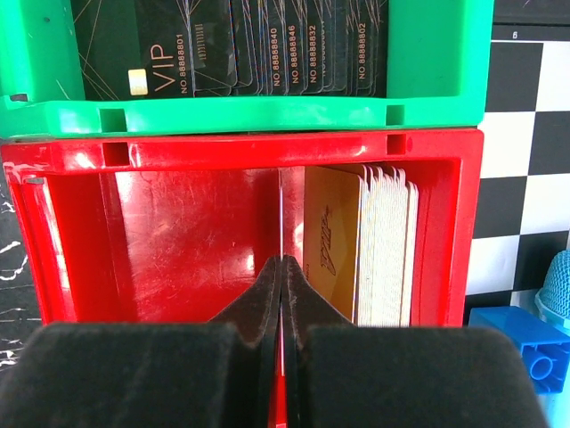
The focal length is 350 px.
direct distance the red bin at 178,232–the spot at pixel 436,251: 13 cm.
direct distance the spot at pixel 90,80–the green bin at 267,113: 10 cm.
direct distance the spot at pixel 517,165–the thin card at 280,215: 14 cm.
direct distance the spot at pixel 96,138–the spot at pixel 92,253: 8 cm.
